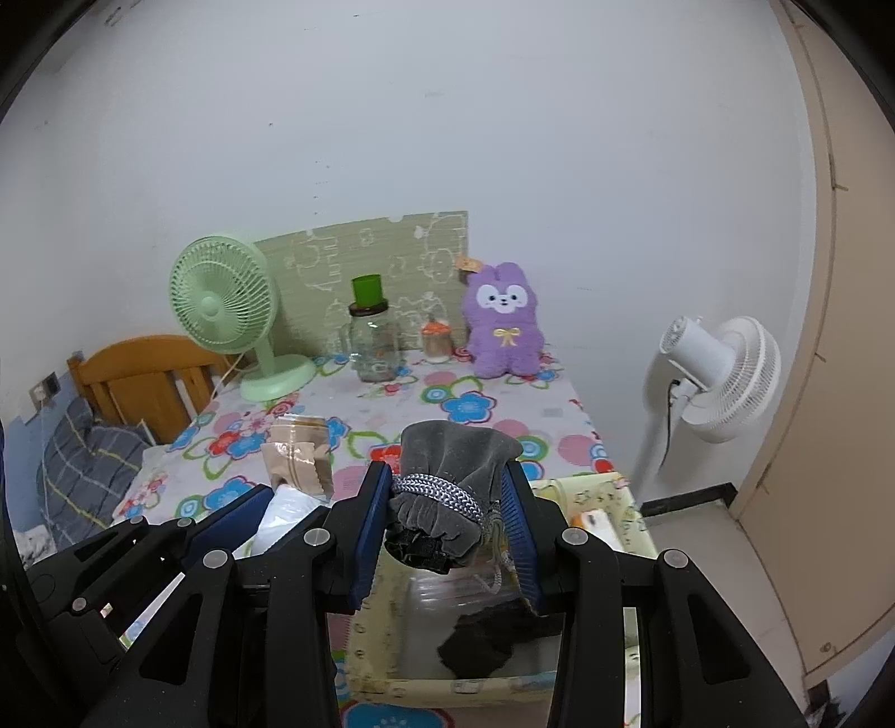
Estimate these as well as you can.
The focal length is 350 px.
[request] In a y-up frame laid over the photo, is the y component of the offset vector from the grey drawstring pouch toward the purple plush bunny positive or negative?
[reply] positive
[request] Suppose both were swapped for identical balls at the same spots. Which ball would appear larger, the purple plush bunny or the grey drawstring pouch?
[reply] the grey drawstring pouch
